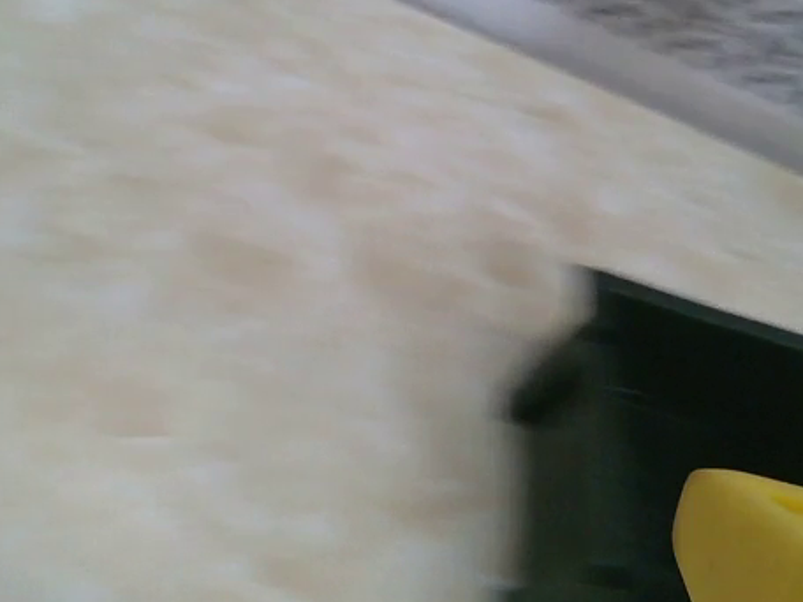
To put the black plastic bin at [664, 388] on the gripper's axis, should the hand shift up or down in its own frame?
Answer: Down.
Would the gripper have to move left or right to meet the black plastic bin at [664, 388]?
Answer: Right.
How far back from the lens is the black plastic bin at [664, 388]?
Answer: 330 millimetres.
